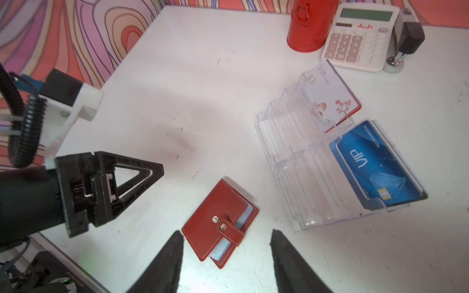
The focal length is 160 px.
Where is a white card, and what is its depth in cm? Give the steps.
Location: (327, 96)
Opposite edges: (307, 71), (343, 121)
Span in pixels = sqrt((343 - 307)^2 + (121 - 71)^2) = 62 px
Actual span ≈ 9.4 cm
Depth = focal length * actual span / span in pixels = 160 * 9.4 / 62 = 24.3 cm
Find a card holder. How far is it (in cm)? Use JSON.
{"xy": [299, 165], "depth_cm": 29.7}
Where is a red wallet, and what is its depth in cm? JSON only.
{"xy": [215, 215], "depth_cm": 26.8}
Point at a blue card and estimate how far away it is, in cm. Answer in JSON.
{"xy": [375, 165], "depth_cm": 18.5}
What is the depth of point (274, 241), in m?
0.090
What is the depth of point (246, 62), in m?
0.420
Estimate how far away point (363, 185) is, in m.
0.197
